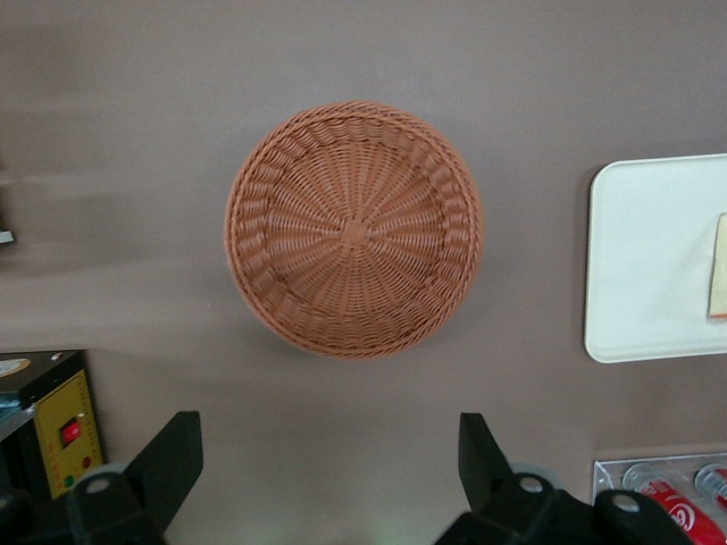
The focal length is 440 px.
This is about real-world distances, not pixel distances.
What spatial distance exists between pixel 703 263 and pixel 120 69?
2.492 ft

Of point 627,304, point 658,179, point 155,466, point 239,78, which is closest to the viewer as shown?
point 155,466

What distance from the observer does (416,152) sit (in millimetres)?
504

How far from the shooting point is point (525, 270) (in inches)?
22.43

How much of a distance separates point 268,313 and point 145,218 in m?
0.20

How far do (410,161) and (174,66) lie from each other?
0.961ft

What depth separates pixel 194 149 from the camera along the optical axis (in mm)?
523

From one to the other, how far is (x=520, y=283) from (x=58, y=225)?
585 millimetres

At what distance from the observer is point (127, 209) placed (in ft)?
1.76

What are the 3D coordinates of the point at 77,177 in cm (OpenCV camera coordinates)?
(-34.7, -12.1, 52.6)

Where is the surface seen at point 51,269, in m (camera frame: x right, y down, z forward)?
(-0.396, -0.011, 0.550)

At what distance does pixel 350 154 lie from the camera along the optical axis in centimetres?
51.9

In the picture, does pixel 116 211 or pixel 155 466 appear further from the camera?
pixel 116 211

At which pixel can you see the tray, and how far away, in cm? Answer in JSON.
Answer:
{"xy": [648, 261], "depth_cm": 57.1}

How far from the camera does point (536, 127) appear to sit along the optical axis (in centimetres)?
53.0

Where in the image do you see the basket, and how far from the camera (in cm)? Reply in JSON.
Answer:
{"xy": [353, 228], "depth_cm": 53.9}

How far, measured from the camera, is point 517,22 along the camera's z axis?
0.50m

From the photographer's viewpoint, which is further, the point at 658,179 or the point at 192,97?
the point at 658,179

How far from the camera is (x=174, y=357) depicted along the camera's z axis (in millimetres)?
581
